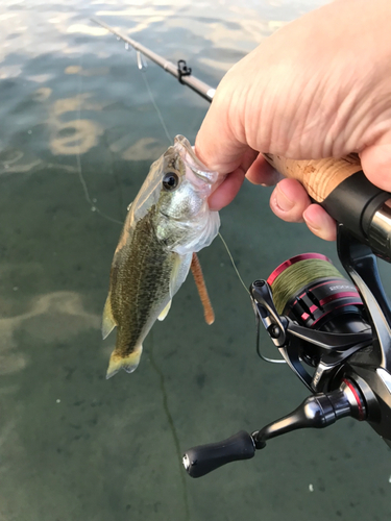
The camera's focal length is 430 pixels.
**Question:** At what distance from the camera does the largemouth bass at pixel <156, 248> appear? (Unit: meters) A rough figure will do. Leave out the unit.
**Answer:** 0.26

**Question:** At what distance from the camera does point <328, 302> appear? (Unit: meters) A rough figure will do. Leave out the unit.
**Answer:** 0.25

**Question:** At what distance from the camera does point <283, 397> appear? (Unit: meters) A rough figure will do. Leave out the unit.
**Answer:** 0.35

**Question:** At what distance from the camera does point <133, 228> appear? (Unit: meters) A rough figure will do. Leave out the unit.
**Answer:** 0.26

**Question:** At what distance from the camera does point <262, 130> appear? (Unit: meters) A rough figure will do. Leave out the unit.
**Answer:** 0.20

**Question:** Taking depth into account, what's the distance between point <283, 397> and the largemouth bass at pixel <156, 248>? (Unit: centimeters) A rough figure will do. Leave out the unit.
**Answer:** 18

